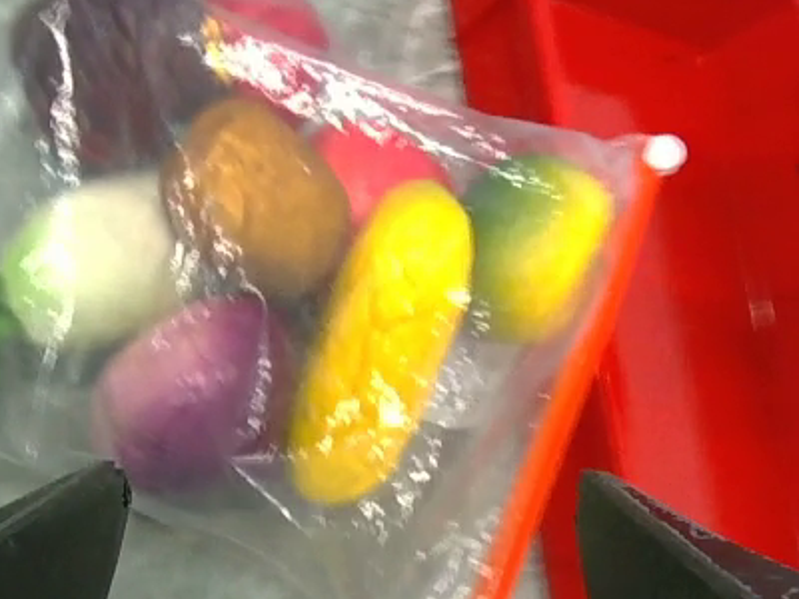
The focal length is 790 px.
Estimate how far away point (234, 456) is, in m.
0.252
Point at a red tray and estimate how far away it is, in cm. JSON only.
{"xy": [740, 402], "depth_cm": 52.0}
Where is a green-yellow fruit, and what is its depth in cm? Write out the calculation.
Location: (540, 212)
Edge pixels: (538, 156), (538, 340)
Span in pixels = 340 - 156 = 184 px
Real span: about 6.7 cm
Depth = focal length * real span / span in pixels = 790 * 6.7 / 184 = 28.8 cm
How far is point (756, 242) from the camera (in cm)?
55.8
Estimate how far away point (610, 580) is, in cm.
12.9
